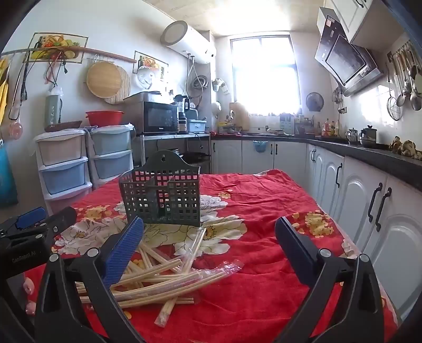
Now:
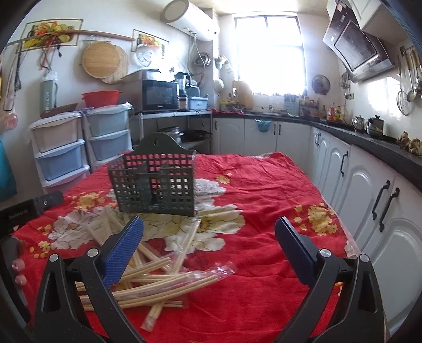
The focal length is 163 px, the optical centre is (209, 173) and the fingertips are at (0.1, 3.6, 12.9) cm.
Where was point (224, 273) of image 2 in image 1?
[232, 269]
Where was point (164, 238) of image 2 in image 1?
[173, 244]
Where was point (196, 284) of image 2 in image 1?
[206, 281]
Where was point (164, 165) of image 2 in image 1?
[171, 180]
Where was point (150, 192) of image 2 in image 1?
[157, 206]
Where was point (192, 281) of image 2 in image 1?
[202, 278]
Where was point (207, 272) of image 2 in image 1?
[215, 270]
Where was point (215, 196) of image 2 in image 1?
[217, 209]
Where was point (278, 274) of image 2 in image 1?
[281, 270]
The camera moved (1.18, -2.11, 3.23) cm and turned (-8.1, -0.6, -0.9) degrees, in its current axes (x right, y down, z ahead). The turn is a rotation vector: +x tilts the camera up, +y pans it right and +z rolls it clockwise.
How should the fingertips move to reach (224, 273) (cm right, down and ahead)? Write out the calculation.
Same point in image 1: (232, 269)
Lens distortion: significant, but it mostly cancels in the depth
Without the rotation = (232, 269) rotated by (8.1, 0.6, 0.9) degrees = (231, 241)
Disparity in y = 241 − 273 = -32 px
Pixels from centre = 241 − 173 = 68 px
Depth = (focal length × move down − pixels from centre × move ahead) / disparity = (163 × (-2.11) − 68 × 3.23) / (-32) = (-343.93 − 219.64) / (-32) = -563.57 / (-32) = 17.6 cm
Right of the camera ≈ 1.9 cm
Down from the camera ≈ 12.5 cm
Offset = (right, down, depth) − fingertips = (1.9, 12.5, 17.6) − (0.1, 3.6, 12.9) = (1.8, 8.9, 4.7) cm
Would the fingertips close on that exact spot? no
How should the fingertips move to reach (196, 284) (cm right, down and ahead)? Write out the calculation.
Same point in image 1: (206, 281)
Lens distortion: too large to triangulate
Depth by eye ≈ 15.8 cm
Right of the camera ≈ -1.5 cm
Down from the camera ≈ 13.1 cm
Offset = (right, down, depth) − fingertips = (-1.5, 13.1, 15.8) − (0.1, 3.6, 12.9) = (-1.6, 9.5, 2.9) cm
Would the fingertips close on that exact spot? no
